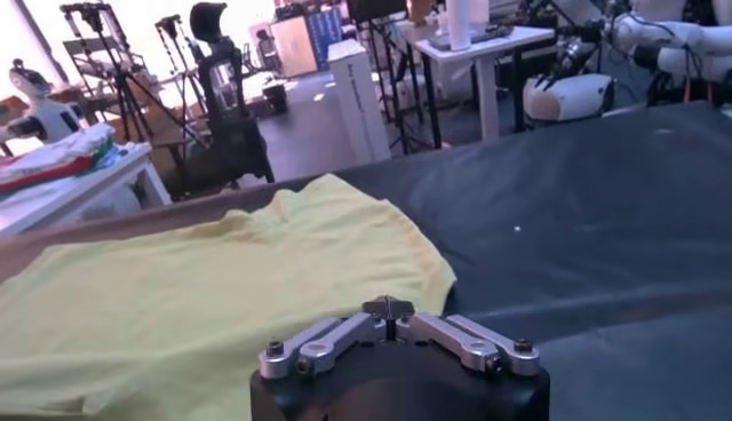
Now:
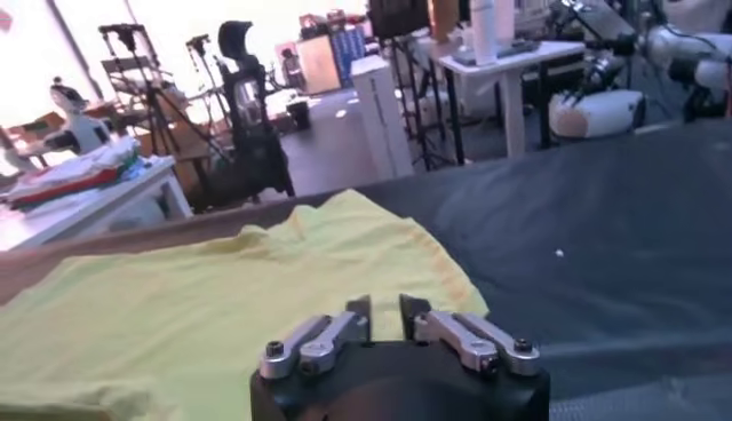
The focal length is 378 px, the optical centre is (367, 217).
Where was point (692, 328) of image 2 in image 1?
[626, 289]
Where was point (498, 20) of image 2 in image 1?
[473, 3]
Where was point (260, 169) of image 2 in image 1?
[238, 155]
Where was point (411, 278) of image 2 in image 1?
[386, 253]
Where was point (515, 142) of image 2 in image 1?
[489, 125]
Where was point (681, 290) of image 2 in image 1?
[621, 257]
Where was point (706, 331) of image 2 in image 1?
[637, 290]
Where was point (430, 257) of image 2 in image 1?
[404, 235]
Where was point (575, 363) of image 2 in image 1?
[529, 322]
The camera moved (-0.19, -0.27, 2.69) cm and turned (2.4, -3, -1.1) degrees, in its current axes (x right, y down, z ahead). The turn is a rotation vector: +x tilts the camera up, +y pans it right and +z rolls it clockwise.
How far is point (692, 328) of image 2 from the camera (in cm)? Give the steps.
Match in image 1: (626, 289)
Lens distortion: small
Without the rotation = (626, 289) rotated by (-2.4, 3, 1.1) degrees = (657, 314)
Shift in x = 657 - 692 = -35 px
Pixels from centre = 657 - 367 = 290 px
Depth = (focal length * move right - pixels from centre * move ahead) / shift = (378 * (-0.19) - 290 * 2.69) / (-35) = (-71.82 - 780.1) / (-35) = -851.92 / (-35) = 24.3 cm
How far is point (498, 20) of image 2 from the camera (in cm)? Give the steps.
Match in image 1: (473, 3)
Lens distortion: small
Without the rotation = (473, 3) rotated by (-2.4, 3, 1.1) degrees = (496, 22)
Shift in x = 496 - 498 = -2 px, too small to triangulate
Estimated depth ≈ 113.3 cm
